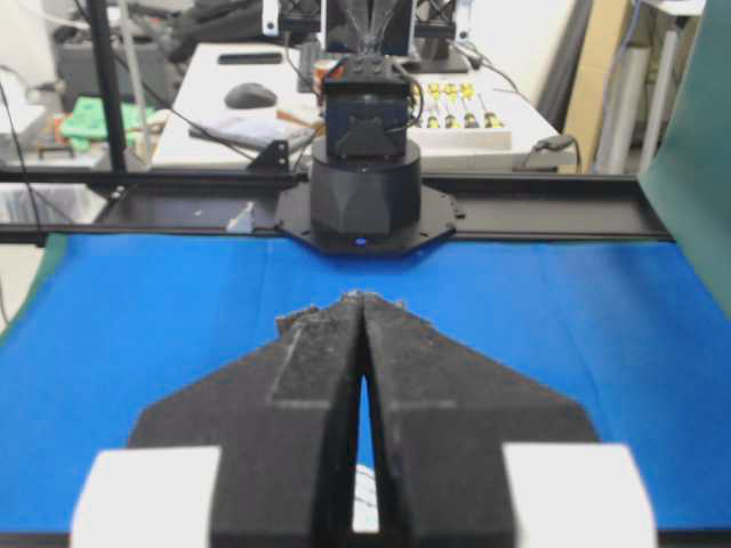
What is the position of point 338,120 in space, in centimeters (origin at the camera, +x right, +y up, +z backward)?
(-2.1, 15.6, -70.5)

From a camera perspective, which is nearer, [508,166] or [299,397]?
[299,397]

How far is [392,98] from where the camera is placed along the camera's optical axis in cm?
69.2

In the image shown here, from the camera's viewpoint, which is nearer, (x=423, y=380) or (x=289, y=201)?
(x=423, y=380)

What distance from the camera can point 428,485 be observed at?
0.079m

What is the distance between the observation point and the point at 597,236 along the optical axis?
777 millimetres

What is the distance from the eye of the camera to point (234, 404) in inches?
3.63

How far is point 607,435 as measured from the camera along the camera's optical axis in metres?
0.530

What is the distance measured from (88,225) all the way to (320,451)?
72.4cm

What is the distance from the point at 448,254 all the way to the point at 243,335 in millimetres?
239

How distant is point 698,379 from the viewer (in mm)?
591

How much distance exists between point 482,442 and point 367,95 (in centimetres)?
63.9

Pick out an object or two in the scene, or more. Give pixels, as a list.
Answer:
- cluttered desk (240,109)

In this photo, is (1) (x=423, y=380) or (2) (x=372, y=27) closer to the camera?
(1) (x=423, y=380)

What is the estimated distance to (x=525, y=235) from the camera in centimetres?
76.8

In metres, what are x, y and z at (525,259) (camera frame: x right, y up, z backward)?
(0.165, 0.025, -0.741)

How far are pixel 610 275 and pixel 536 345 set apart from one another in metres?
0.150

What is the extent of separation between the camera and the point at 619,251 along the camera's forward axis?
76.1 cm
